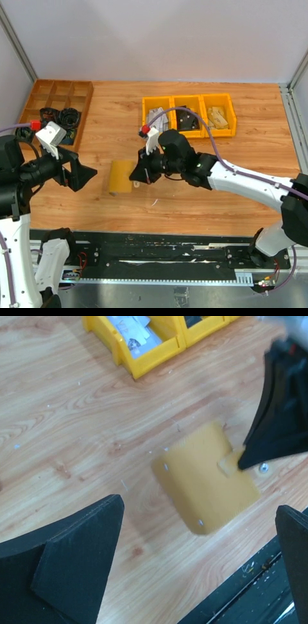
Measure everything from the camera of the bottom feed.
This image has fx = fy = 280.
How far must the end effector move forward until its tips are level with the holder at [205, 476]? Approx. 4.1 in
